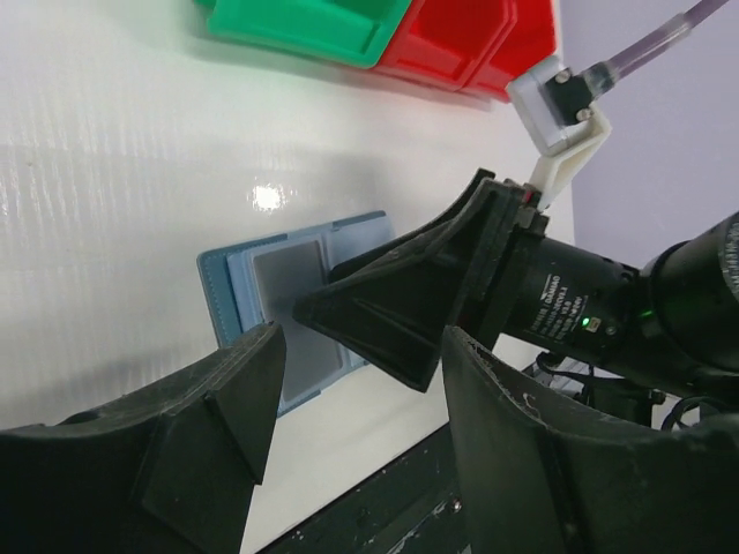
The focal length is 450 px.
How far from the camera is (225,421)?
94 millimetres

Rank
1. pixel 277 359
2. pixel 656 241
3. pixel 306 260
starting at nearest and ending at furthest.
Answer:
pixel 277 359 < pixel 306 260 < pixel 656 241

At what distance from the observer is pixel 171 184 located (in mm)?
218

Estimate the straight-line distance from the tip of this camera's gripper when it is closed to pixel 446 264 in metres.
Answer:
0.071

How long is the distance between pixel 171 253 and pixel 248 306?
0.050 m

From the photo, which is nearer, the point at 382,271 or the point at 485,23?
the point at 382,271

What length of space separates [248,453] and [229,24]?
19.8 cm

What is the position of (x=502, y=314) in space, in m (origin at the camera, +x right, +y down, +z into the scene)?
(0.058, 0.015, 0.202)

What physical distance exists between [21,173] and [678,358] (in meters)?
0.284

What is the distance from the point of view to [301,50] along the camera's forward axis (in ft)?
0.824

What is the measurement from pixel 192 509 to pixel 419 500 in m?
0.340

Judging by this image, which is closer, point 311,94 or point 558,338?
point 558,338

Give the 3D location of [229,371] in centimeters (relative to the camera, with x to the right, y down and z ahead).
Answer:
(-3.2, 2.0, 9.9)

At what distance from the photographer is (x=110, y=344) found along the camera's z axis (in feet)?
0.642

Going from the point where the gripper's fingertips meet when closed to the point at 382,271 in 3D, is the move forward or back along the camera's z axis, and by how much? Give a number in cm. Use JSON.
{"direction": "forward", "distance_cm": 6.8}

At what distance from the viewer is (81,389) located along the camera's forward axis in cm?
18.7

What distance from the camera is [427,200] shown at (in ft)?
1.293

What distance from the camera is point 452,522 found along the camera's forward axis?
415 millimetres

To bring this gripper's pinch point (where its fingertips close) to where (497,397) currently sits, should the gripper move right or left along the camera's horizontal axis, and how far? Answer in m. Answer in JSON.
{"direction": "right", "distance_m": 0.027}

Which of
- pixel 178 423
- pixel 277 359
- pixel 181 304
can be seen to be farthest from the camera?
pixel 181 304

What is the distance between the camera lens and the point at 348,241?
31.4cm

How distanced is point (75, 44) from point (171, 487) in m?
0.199

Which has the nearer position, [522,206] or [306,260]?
[522,206]

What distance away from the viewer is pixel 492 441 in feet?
0.267

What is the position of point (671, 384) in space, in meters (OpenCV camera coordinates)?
(0.145, 0.050, 0.218)

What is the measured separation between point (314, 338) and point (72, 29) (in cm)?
19.2

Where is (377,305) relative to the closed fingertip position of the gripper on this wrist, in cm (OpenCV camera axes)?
(0.6, -0.4, 7.3)
